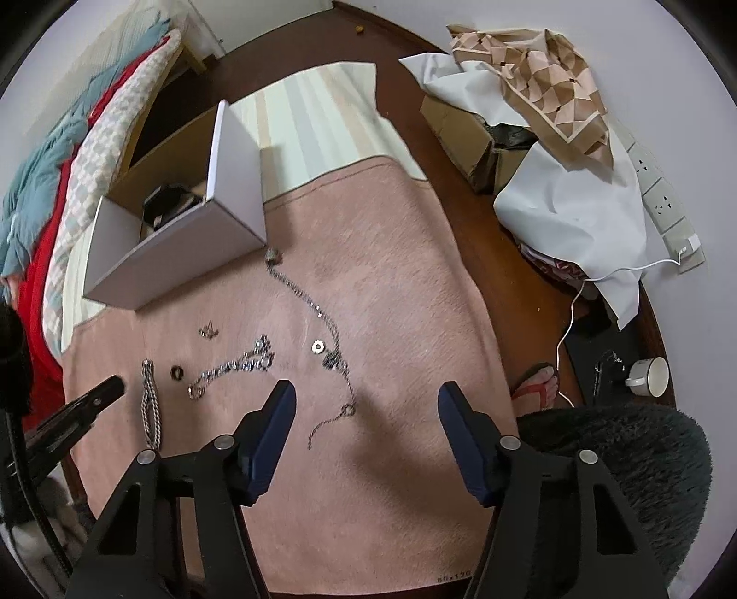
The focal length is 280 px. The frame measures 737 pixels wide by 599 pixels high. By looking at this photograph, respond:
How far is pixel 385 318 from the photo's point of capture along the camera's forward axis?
0.580ft

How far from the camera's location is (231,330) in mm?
196

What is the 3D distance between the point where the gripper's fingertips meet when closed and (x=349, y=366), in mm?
47

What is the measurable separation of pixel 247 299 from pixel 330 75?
279 millimetres

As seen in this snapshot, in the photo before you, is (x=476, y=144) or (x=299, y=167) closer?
(x=299, y=167)

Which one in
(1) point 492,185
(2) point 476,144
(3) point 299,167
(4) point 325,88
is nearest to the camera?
(3) point 299,167

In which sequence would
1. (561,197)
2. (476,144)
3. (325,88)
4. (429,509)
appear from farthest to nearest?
(476,144) → (561,197) → (325,88) → (429,509)

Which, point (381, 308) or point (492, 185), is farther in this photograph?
point (492, 185)

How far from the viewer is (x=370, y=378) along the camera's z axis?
0.561ft

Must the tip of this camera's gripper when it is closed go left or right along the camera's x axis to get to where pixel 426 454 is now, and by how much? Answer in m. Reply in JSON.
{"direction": "right", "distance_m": 0.036}

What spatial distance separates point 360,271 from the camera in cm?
18.6

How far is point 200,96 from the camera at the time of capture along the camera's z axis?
109.1cm

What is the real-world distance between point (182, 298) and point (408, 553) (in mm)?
269

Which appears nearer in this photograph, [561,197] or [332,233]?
[332,233]

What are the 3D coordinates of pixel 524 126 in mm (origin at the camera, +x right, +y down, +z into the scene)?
(327, -384, 424)

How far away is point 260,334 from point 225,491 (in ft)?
0.48

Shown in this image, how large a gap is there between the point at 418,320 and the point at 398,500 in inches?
4.61

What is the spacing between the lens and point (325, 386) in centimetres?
17.5

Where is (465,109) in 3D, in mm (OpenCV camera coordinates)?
(218, -445, 475)

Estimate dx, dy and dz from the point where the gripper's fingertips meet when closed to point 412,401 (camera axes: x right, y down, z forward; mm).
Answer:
(27, 17, 34)

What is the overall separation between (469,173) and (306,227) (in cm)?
52.0

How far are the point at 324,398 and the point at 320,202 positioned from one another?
14.1 centimetres

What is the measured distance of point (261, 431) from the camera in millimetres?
77

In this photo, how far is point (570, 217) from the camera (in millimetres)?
419

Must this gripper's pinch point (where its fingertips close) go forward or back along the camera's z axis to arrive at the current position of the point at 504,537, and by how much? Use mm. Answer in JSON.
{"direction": "back", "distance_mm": 89}

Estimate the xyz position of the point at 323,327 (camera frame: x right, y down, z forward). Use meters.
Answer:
(-0.028, 0.009, 0.183)

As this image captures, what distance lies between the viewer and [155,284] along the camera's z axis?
195mm
